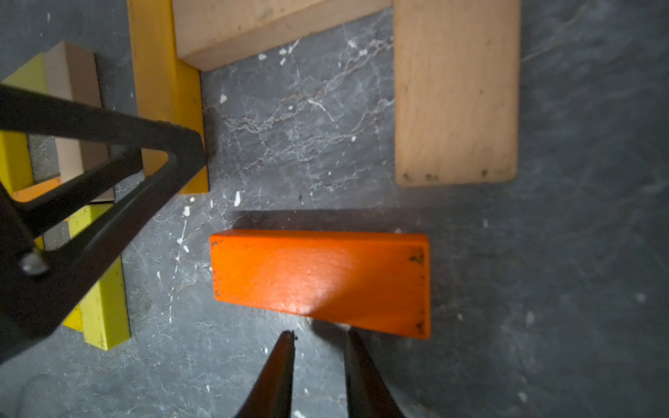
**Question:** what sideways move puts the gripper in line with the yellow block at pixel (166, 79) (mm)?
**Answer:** Just about 70 millimetres to the left.

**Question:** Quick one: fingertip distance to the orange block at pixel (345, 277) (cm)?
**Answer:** About 3.3 centimetres from the orange block at pixel (345, 277).

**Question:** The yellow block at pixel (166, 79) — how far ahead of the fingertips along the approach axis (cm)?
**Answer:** Estimated 5.4 centimetres.

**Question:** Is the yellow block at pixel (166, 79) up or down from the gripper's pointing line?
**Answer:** In the tool frame, pointing straight at the yellow block at pixel (166, 79) requires the gripper to move up.

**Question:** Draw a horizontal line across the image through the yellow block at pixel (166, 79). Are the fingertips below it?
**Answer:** Yes.

